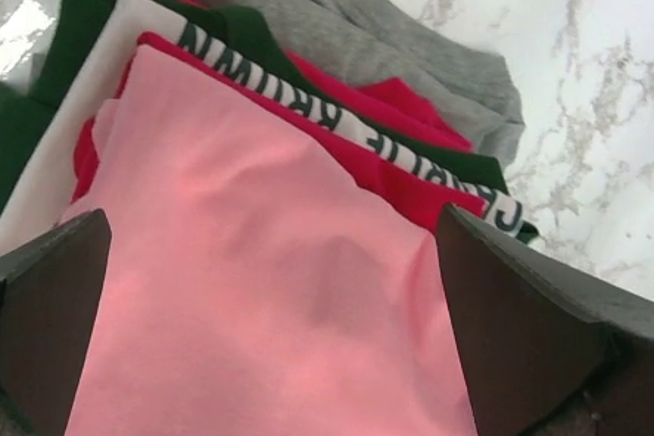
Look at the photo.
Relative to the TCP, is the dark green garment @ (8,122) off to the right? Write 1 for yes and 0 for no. 0
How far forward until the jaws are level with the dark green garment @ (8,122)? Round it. 10cm in the pointing direction.
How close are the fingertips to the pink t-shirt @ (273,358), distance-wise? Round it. Estimated at 11cm.
